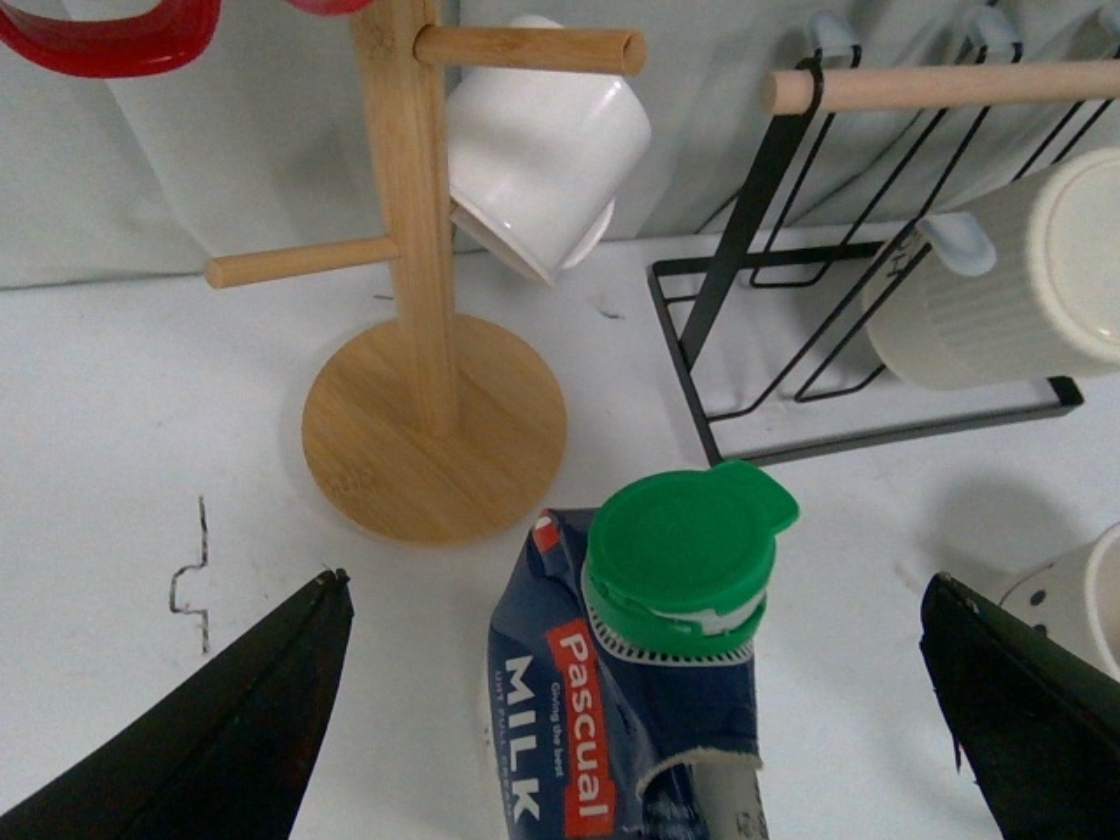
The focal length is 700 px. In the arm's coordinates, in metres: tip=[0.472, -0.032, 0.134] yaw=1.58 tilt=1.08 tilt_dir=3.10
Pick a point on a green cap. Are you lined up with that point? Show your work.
Green cap: at (683, 552)
Spot straight below the gripper: (609, 598)
Gap right in the image ≈ 0.011 m
Gap up in the image ≈ 0.007 m
Image right, in the arm's axes = (cos(yaw), sin(yaw)) = (cos(1.58), sin(1.58)) = (-0.009, 1.000)
Image up, in the arm's axes = (-sin(yaw), cos(yaw)) = (-1.000, -0.009)
Move = gap right * image right + gap up * image up = 0.011 * (-0.009, 1.000) + 0.007 * (-1.000, -0.009) = (-0.007, 0.011) m
Goal = tip + move = (0.472, -0.032) + (-0.007, 0.011) = (0.465, -0.021) m
Length of the move = sqrt((-0.007)^2 + 0.011^2) = 0.013 m
Lined up (within 0.02 m)? 0.013 < 0.02, so yes
